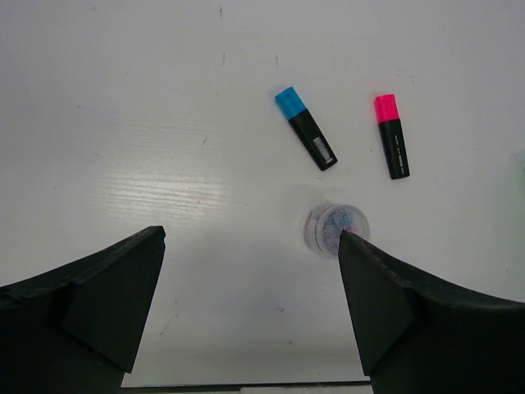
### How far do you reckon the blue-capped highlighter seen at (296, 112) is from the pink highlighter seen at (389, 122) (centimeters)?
11.8 cm

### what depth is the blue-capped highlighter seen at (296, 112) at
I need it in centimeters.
37.6 cm

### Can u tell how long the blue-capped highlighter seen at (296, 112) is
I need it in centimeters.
10.4 cm

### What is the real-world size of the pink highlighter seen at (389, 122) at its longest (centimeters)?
10.2 cm

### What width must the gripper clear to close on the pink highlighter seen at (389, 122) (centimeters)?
2.6 cm

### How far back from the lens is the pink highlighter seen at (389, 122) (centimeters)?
39.4 cm

